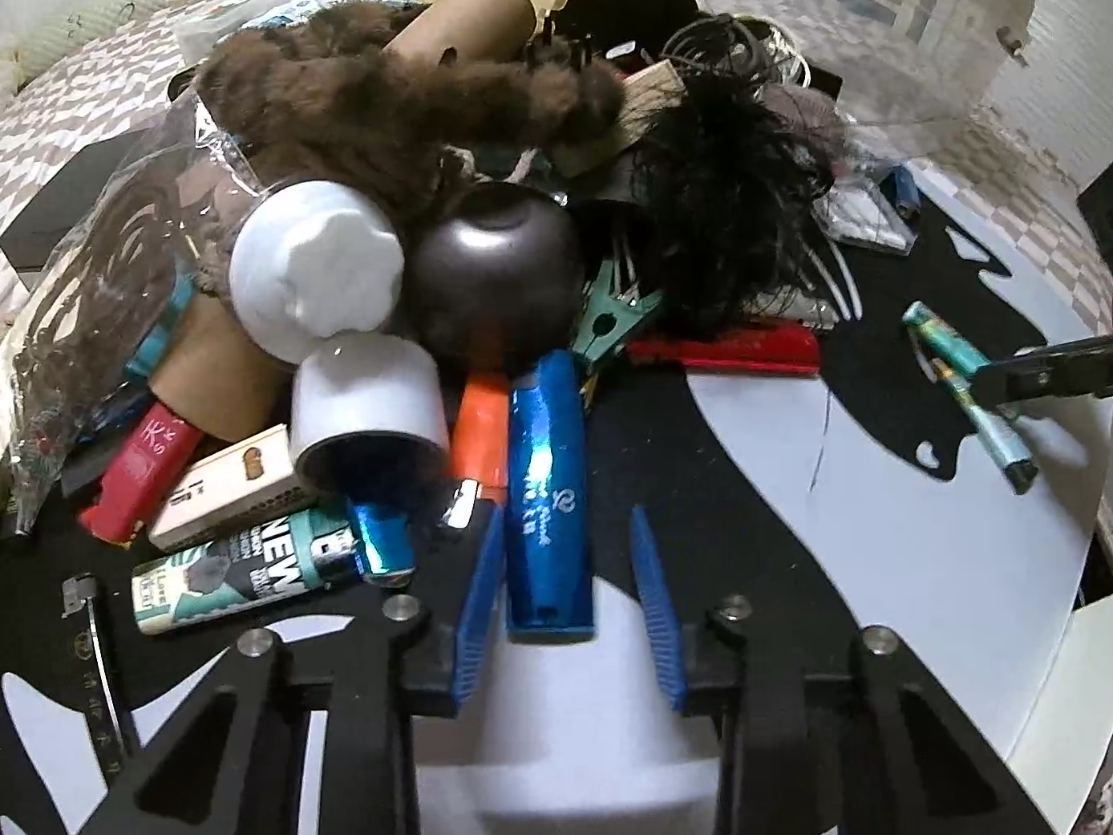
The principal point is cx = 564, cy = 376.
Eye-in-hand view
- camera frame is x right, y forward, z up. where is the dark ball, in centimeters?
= [-2.0, 13.4, 3.2]
